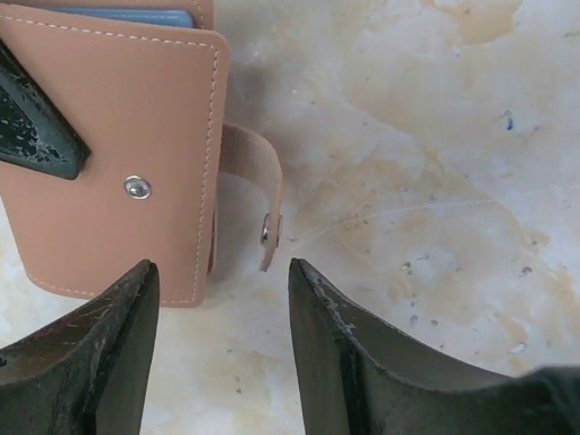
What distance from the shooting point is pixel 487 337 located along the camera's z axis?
0.191 metres

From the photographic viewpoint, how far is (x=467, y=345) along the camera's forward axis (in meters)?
0.192

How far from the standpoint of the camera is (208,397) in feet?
0.665

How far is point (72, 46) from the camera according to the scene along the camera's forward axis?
0.398 feet

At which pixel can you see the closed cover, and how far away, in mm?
(119, 143), 139 mm

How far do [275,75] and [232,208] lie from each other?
0.168 ft

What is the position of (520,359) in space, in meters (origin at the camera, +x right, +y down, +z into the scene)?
(0.085, 0.053, 0.192)

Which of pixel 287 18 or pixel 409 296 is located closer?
pixel 287 18

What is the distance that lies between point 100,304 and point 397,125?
0.118 metres

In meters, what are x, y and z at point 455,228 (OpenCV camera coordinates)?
(0.059, 0.004, 0.182)

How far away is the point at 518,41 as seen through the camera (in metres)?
0.167

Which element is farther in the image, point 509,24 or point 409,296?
point 409,296

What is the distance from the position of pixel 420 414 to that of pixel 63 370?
0.048 m

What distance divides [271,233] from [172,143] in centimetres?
5.2

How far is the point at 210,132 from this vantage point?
13.8 centimetres

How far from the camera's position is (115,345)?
89 mm

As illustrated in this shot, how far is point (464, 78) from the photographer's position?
170mm

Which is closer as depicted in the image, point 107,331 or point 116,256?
point 107,331
